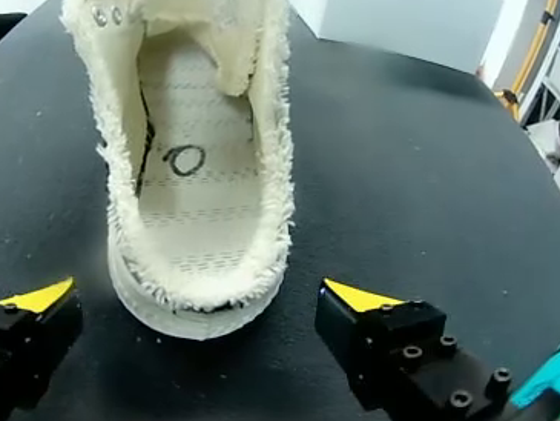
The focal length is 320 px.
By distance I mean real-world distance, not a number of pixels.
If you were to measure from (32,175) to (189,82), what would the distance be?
111 millimetres

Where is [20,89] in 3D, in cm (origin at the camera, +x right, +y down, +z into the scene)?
(-20.9, -9.7, 18.7)

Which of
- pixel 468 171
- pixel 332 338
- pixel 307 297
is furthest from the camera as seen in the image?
pixel 468 171

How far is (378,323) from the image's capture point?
0.08 m

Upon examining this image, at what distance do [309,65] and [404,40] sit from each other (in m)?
0.17

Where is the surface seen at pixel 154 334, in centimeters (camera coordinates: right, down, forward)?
(-4.9, 5.3, 12.1)

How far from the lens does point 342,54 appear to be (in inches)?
12.79

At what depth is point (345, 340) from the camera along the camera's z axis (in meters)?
0.09

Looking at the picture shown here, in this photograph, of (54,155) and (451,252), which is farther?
(451,252)

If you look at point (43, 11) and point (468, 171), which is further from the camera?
point (43, 11)

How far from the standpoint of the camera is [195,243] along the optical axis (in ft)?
0.46

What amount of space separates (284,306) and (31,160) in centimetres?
16.9

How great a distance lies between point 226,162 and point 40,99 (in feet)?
0.53

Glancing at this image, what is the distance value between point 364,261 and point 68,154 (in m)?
0.18

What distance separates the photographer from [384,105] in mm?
274

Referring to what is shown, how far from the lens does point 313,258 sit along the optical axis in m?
0.16

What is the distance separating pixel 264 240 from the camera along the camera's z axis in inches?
4.29

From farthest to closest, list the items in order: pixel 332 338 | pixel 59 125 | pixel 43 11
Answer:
1. pixel 43 11
2. pixel 59 125
3. pixel 332 338

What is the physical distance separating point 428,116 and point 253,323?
0.845ft

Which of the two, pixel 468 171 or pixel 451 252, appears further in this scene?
pixel 468 171

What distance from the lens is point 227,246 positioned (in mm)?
142

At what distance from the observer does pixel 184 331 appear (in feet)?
0.37

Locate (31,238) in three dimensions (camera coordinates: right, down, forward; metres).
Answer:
(-0.122, 0.018, 0.126)
